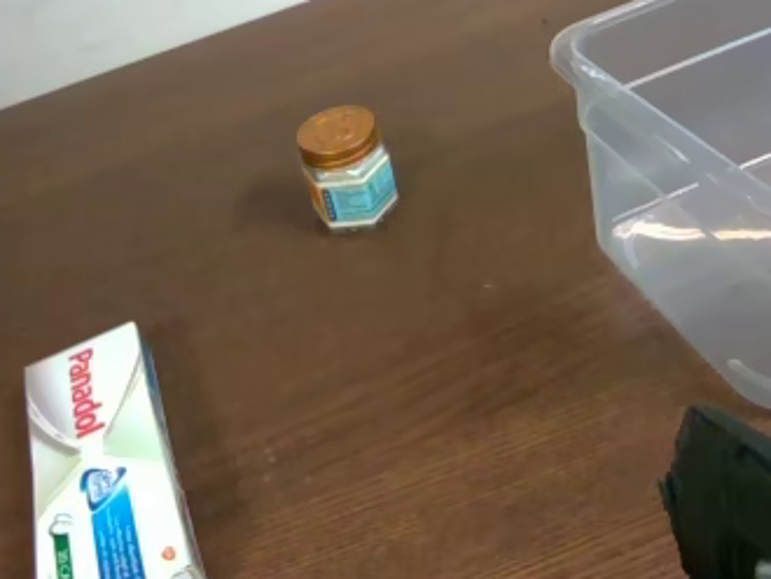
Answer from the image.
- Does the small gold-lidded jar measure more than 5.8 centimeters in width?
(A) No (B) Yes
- (A) No
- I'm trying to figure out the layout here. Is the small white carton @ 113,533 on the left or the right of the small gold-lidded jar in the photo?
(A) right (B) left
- (B) left
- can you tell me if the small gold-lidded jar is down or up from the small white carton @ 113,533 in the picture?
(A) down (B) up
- (B) up
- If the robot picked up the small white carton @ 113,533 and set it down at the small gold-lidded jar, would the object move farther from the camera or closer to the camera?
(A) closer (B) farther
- (B) farther
